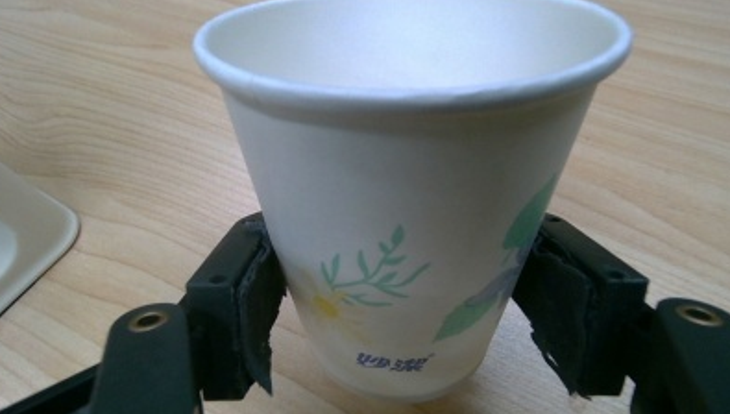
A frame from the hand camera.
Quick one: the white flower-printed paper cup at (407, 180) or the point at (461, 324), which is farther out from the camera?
The point at (461, 324), I'd say.
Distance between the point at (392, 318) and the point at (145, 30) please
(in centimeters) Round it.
About 27 cm apart.
